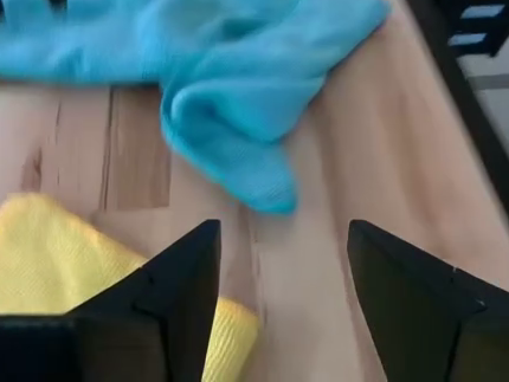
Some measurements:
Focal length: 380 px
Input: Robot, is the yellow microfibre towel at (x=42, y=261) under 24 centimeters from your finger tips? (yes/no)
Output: Yes
